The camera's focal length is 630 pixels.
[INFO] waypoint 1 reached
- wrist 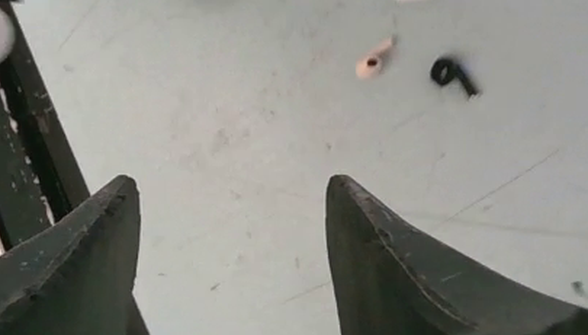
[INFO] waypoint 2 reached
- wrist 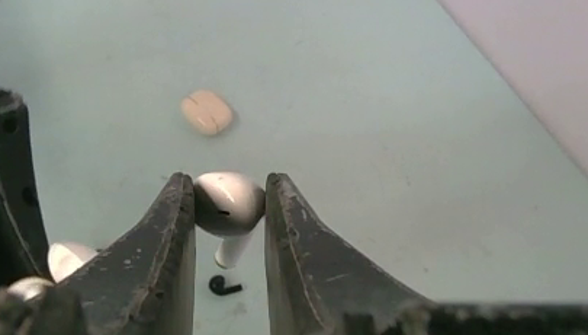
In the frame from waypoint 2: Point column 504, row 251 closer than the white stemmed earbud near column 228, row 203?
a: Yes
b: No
b: No
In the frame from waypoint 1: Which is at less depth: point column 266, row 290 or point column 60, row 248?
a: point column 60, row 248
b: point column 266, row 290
a: point column 60, row 248
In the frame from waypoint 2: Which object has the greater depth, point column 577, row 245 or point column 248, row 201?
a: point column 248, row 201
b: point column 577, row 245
b: point column 577, row 245
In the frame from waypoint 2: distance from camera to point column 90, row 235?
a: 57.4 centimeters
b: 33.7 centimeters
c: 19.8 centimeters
a: 57.4 centimeters
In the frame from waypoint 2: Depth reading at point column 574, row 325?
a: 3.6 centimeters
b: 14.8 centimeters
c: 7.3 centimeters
a: 3.6 centimeters
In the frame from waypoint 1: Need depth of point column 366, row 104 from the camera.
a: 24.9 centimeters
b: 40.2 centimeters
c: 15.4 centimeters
b: 40.2 centimeters
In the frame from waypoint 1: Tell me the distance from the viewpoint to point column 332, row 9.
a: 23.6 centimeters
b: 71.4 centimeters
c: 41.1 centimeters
c: 41.1 centimeters
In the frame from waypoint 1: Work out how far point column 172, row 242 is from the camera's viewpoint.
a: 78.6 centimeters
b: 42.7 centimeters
b: 42.7 centimeters
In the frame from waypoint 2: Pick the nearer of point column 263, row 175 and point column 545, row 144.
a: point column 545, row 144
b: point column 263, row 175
b: point column 263, row 175
